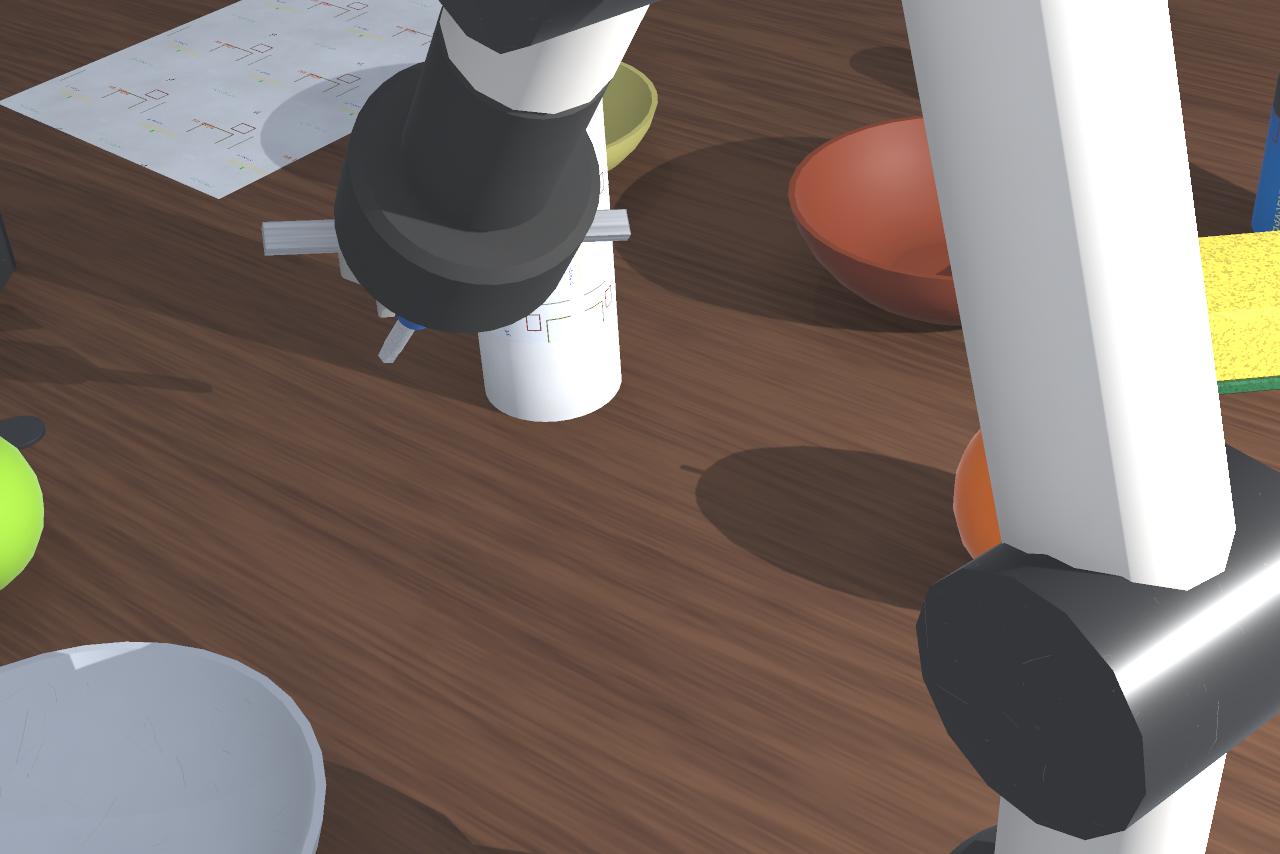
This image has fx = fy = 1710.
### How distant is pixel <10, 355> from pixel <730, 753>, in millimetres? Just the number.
415

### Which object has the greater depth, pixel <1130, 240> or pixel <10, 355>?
pixel <10, 355>

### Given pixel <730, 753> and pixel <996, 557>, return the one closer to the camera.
pixel <996, 557>

